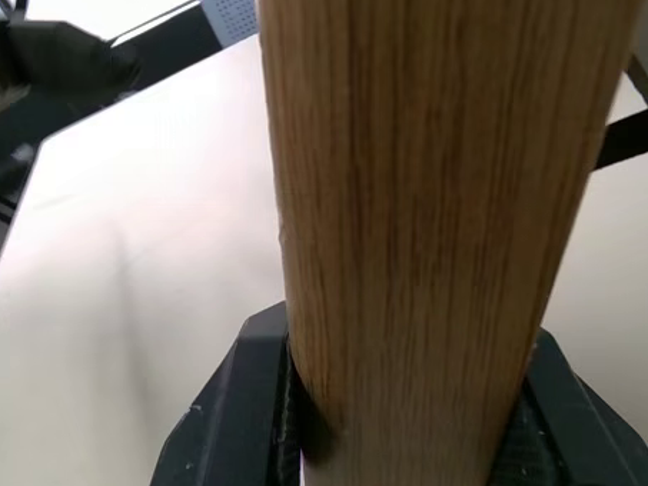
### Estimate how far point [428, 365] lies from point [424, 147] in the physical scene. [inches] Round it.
1

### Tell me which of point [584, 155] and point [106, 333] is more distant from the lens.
point [106, 333]

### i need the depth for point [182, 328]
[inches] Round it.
11

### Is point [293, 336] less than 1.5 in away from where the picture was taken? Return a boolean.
False

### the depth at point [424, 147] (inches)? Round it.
2

